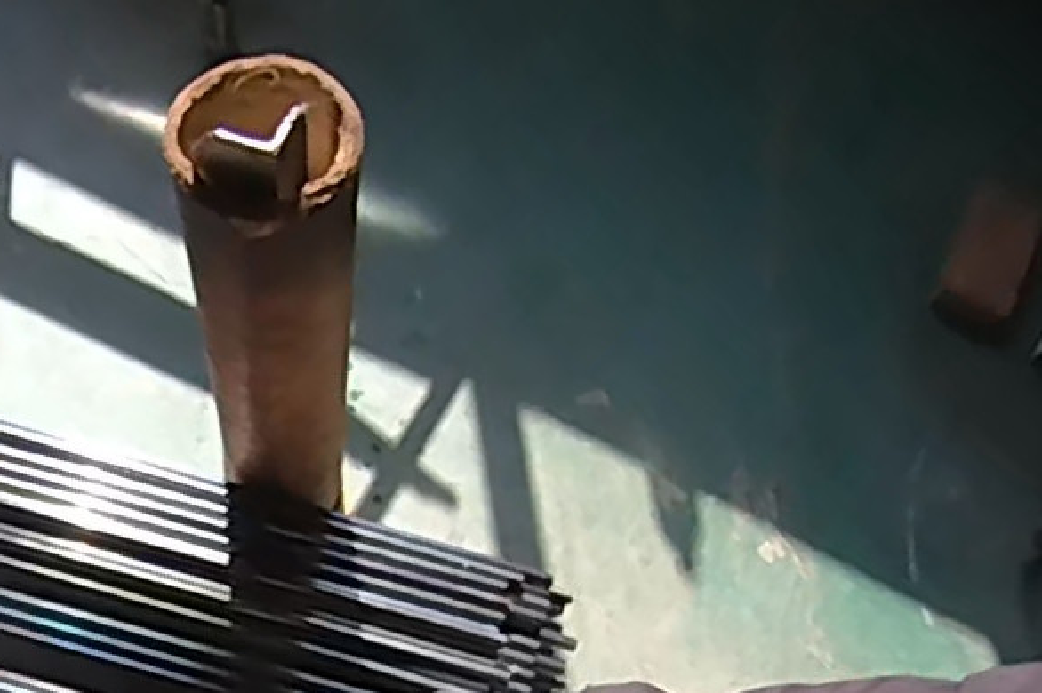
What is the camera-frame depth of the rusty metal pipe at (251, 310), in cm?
63.1
